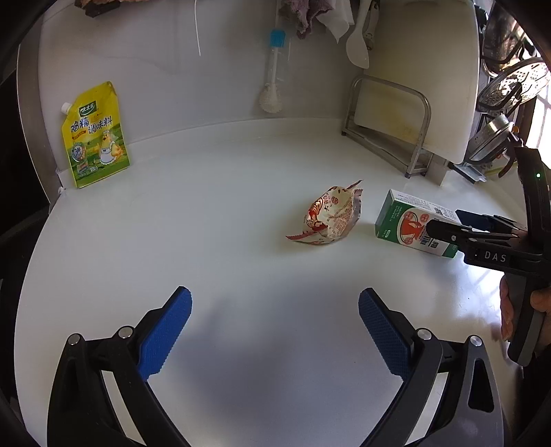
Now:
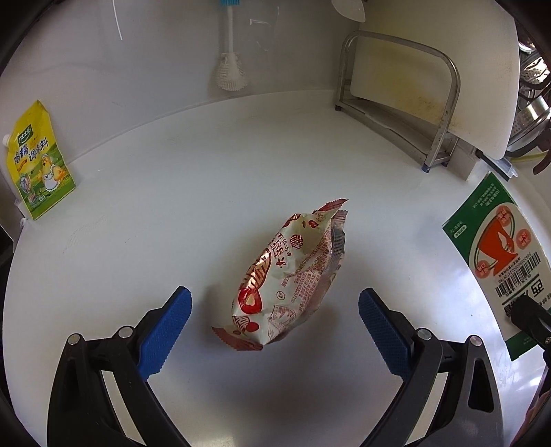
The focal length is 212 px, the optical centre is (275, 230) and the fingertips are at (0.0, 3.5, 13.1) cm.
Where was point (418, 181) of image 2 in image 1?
[402, 185]
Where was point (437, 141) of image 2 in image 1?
[414, 156]
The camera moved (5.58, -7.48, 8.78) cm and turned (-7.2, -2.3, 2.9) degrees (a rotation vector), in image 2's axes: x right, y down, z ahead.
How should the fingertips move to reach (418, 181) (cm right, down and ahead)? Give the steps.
Same point in image 1: (402, 185)
Lens distortion: too large to triangulate
Depth ≈ 21.6 cm
Right of the camera ≈ 17.9 cm
Down from the camera ≈ -6.1 cm
From the fingertips = (right, down, depth) - fingertips = (17.9, -6.1, 21.6) - (0.0, 3.5, 13.1) = (17.9, -9.6, 8.5) cm
Would the fingertips close on that exact spot? no
